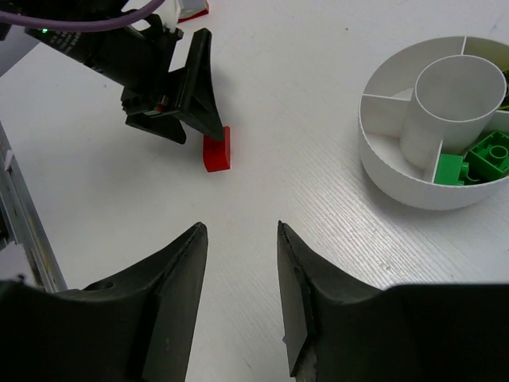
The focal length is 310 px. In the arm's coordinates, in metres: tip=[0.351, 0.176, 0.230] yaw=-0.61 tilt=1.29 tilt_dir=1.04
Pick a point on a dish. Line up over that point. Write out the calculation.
Dish: pixel (398, 191)
Where the gripper would land: (302, 283)
Gap right in the picture ≈ 0.102 m
Gap up in the picture ≈ 0.076 m
Picture right, in the arm's axes = (cos(yaw), sin(yaw)) = (cos(-0.61), sin(-0.61)) = (0.820, -0.573)
Picture up, in the arm's axes = (-sin(yaw), cos(yaw)) = (0.573, 0.820)
Move = gap right × picture right + gap up × picture up = 0.102 × (0.820, -0.573) + 0.076 × (0.573, 0.820) = (0.127, 0.004) m
Goal = tip + move = (0.351, 0.176) + (0.127, 0.004) = (0.478, 0.180) m
Distance to move = √(0.127² + 0.004²) = 0.127 m
Already lined up (within 0.02 m)? 0.127 ≥ 0.02, so no
